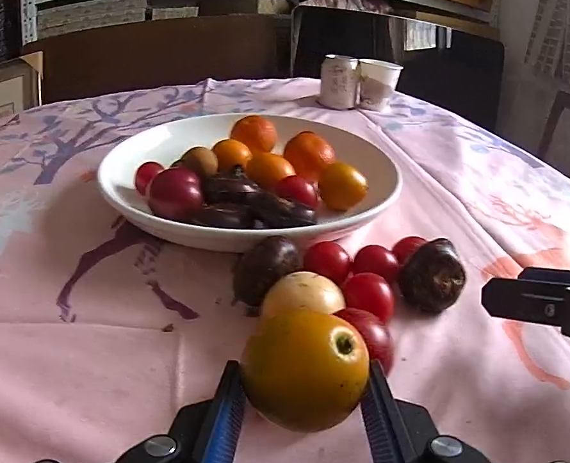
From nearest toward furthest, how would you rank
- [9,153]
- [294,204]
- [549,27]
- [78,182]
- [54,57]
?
1. [294,204]
2. [78,182]
3. [9,153]
4. [54,57]
5. [549,27]

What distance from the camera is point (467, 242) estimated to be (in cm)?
29.6

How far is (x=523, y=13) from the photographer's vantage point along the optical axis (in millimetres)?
1325

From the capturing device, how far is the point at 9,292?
0.716ft

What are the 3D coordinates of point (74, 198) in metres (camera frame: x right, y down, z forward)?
(-0.196, -0.035, 0.331)

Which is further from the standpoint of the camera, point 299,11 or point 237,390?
point 299,11

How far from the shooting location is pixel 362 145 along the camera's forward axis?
389 mm

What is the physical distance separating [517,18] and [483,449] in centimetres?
188.9

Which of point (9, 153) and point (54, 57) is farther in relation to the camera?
point (54, 57)

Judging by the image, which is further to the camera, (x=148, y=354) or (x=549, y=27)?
(x=549, y=27)

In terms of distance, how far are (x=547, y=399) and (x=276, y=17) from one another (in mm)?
1398

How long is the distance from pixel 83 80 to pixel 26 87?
0.669 feet

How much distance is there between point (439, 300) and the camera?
216mm

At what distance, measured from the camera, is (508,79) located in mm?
1505

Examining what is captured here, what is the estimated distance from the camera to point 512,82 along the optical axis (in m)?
1.486

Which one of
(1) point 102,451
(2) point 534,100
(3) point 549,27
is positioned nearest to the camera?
(1) point 102,451

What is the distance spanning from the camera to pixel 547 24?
3.967ft

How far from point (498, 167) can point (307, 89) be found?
0.420m

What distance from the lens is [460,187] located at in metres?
0.388

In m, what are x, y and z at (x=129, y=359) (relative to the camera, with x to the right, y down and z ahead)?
(-0.081, 0.064, 0.183)

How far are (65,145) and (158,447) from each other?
19.60 inches

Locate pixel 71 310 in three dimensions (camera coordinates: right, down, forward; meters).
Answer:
(-0.130, 0.045, 0.211)

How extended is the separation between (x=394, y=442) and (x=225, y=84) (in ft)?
2.576
